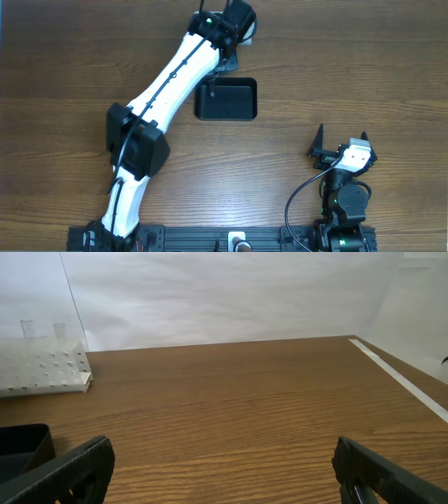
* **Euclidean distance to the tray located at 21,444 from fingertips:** 34.0 cm.
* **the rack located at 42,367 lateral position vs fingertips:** Left 33.9 cm.
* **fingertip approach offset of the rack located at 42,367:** 25.7 cm.
